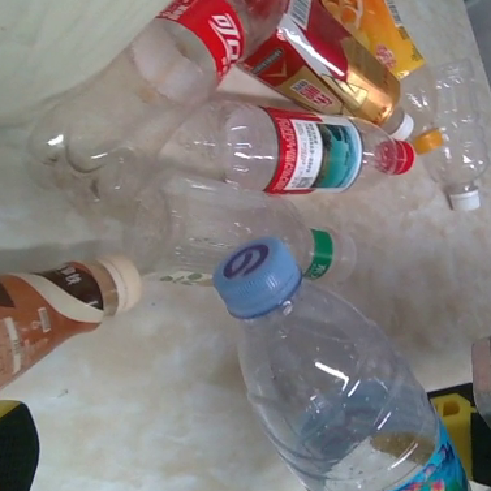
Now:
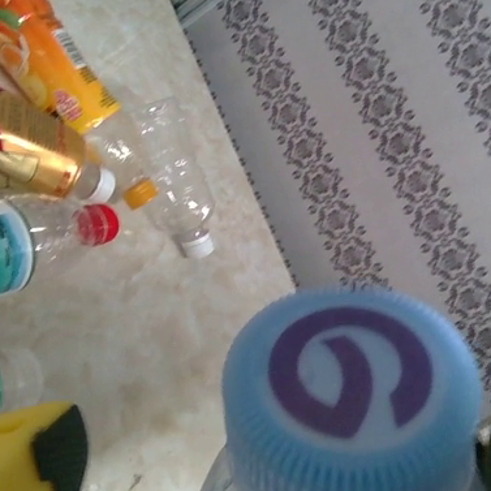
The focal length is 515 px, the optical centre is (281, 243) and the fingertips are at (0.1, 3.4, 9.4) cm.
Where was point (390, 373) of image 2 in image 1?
out of view
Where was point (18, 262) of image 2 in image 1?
[351, 164]
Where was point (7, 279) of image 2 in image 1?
[342, 175]
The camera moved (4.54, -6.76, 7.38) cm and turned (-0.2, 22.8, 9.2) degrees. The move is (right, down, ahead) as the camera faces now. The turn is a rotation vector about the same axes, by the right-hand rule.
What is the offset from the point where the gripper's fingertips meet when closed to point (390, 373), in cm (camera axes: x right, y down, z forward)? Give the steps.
Match in image 1: out of view, so can't triangulate
Depth by eye ≈ 9.1 cm
Right of the camera = (x − centre x) × depth / focal length = (390 − 281) × 9.1 / 515 = 1.9 cm
Down from the camera = (y − centre y) × depth / focal length = (373 − 243) × 9.1 / 515 = 2.3 cm
From the fingertips = (right, down, depth) − fingertips = (1.9, 2.3, 9.1) − (0.1, 3.4, 9.4) = (1.8, -1.1, -0.3) cm
Between the fingers? maybe
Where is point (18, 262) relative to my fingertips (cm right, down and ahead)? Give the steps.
Match in image 1: (351, 164)
Lens distortion: small
With the camera's turn undone = (351, 164) rotated by (0.2, -22.8, -9.2) degrees = (129, 166)
Shift in x = 129 − 18 = 111 px
Pixels from centre = 129 − 281 = -152 px
Depth = (focal length × move right − pixels from centre × move ahead) / shift = (515 × 4.54 − (-152) × 7.38) / 111 = (2338.1 − (-1121.76)) / 111 = 3459.86 / 111 = 31.2 cm
Right of the camera ≈ -16.1 cm
Down from the camera ≈ 1.1 cm
From the fingertips = (right, down, depth) − fingertips = (-16.1, 1.1, 31.2) − (0.1, 3.4, 9.4) = (-16.2, -2.3, 21.8) cm
Between the fingers? no
